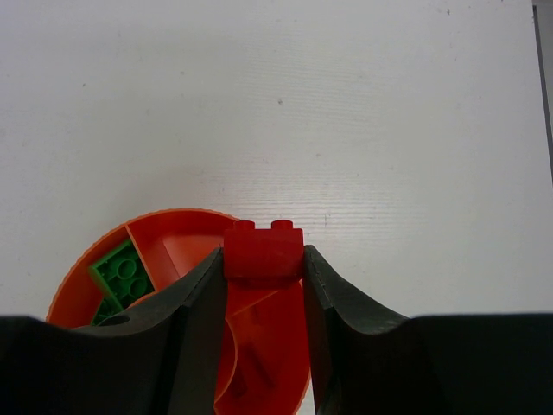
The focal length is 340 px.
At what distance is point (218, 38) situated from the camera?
0.317 meters

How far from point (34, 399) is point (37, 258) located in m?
0.294

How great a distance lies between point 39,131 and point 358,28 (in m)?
0.307

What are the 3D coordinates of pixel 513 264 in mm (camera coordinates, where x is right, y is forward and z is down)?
(215, 308, 49)

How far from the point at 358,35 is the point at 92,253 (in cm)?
30.0

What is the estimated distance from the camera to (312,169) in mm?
305

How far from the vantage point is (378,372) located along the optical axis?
4.8cm

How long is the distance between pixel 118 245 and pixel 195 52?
20.1cm

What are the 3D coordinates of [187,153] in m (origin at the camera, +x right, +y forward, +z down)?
(-0.080, 0.298, -0.049)

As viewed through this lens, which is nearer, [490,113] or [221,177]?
[221,177]

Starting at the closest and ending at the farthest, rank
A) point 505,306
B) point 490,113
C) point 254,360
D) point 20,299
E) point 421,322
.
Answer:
point 421,322, point 254,360, point 20,299, point 505,306, point 490,113

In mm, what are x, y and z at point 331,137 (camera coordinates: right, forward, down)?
(48, 311, -66)

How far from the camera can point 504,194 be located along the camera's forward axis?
31.8cm

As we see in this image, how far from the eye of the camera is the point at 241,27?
32.1 centimetres

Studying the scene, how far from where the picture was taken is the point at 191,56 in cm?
31.2

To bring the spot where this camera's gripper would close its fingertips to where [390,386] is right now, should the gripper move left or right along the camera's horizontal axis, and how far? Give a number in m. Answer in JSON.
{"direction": "right", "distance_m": 0.020}

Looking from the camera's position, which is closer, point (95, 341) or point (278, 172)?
point (95, 341)

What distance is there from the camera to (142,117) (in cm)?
29.9

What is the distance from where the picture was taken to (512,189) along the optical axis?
31.9 cm

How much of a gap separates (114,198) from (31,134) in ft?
0.300

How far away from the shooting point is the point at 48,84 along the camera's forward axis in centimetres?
29.7

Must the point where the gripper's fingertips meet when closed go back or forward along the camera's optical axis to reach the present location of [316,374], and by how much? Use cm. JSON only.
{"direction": "back", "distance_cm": 5.4}

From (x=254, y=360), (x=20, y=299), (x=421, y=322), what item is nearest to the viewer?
(x=421, y=322)

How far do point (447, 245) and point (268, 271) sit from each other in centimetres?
23.3

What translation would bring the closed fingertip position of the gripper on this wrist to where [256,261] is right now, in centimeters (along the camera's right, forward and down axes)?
(-0.3, -1.6, 0.1)

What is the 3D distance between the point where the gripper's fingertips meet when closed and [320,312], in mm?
68
